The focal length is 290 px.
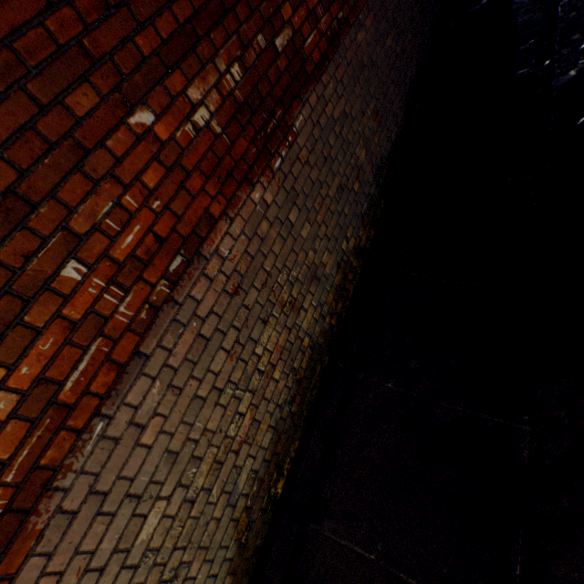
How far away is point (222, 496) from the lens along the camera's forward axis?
1.91 meters

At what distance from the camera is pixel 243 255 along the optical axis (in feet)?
6.40

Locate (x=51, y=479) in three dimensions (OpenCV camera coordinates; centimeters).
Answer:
(-101, 79, 123)

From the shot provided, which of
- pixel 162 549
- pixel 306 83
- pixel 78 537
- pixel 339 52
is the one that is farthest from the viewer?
pixel 339 52

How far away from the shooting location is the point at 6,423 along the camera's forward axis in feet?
3.63

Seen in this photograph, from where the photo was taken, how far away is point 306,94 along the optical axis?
2363 millimetres

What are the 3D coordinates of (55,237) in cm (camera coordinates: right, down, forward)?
(-95, -22, 117)

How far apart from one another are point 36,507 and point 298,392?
1.68 meters

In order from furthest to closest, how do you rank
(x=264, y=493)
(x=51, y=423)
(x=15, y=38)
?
(x=264, y=493) → (x=51, y=423) → (x=15, y=38)

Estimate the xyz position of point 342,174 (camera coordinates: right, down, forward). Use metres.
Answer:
(0.49, -1.14, 2.83)

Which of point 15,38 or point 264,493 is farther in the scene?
point 264,493

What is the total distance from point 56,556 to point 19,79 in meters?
1.89

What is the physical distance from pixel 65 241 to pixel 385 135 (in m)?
3.51

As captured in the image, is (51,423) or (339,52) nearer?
(51,423)

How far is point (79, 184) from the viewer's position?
1221mm

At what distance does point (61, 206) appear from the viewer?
3.87 ft

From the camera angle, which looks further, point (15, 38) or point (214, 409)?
point (214, 409)

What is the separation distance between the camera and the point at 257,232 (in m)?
2.04

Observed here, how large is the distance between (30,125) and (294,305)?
70.1 inches

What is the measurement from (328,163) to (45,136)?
6.83 feet

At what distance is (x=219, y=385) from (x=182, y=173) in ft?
4.18

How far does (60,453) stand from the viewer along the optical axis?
125 cm

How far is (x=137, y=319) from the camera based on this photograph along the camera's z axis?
145cm
